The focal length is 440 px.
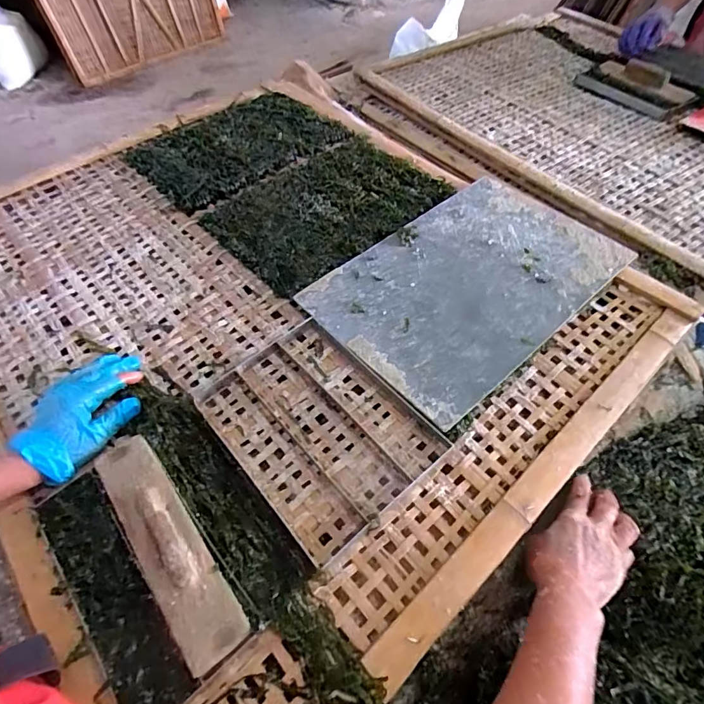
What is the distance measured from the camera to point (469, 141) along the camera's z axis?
0.917 m

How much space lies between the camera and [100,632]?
39.3 centimetres

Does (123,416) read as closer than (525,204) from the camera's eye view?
Yes

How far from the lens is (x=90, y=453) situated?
19.39 inches

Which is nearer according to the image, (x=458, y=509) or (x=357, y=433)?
(x=458, y=509)

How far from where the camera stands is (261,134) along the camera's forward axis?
2.798 ft

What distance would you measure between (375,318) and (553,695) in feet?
1.332

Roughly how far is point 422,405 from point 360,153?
0.535 m

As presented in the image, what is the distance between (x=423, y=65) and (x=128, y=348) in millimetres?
1006

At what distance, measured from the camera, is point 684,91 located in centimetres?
93.1

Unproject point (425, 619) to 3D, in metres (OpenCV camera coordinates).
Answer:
(0.065, 0.234, 0.387)

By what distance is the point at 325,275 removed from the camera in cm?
62.7

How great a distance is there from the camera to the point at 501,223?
672 mm

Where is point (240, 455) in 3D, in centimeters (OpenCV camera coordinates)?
(-12.3, 11.5, 50.0)

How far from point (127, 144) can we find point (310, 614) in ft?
2.976

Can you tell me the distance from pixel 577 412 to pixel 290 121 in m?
0.758

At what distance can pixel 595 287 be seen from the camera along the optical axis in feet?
1.919

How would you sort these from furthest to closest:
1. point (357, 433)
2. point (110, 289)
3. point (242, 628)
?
point (110, 289), point (357, 433), point (242, 628)

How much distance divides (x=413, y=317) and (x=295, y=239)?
0.234 metres

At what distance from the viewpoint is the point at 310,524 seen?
0.447m

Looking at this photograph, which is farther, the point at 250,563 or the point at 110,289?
the point at 110,289

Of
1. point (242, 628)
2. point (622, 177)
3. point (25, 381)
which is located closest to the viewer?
point (242, 628)

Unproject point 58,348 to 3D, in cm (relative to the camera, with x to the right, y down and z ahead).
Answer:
(-39.5, -0.5, 61.2)
